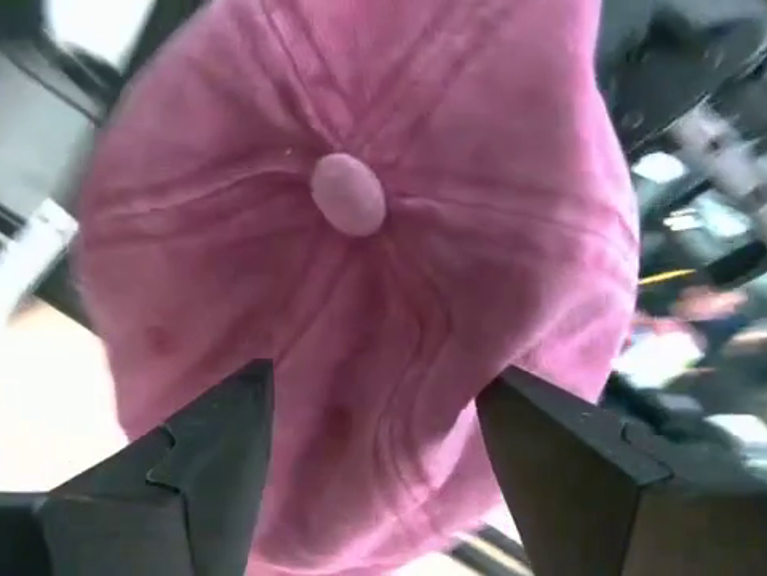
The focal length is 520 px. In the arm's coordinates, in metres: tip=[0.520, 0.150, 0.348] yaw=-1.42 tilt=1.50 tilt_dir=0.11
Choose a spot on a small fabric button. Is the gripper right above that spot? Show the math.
Small fabric button: pixel (349, 192)
Where the gripper would land: (384, 377)
Error right in the image ~ -0.026 m
Error up in the image ~ 0.007 m
Image right, in the arm's axes = (cos(yaw), sin(yaw)) = (cos(-1.42), sin(-1.42)) = (0.150, -0.989)
Image up, in the arm's axes = (-sin(yaw), cos(yaw)) = (0.989, 0.150)
Move = error right * image right + error up * image up = -0.026 * (0.150, -0.989) + 0.007 * (0.989, 0.150) = (0.003, 0.027) m
New position = tip + move = (0.520, 0.150) + (0.003, 0.027) = (0.523, 0.177) m
Length of the move = sqrt(0.003**2 + 0.027**2) = 0.027 m
Lined up (within 0.02 m)? 0.027 >= 0.02, so no
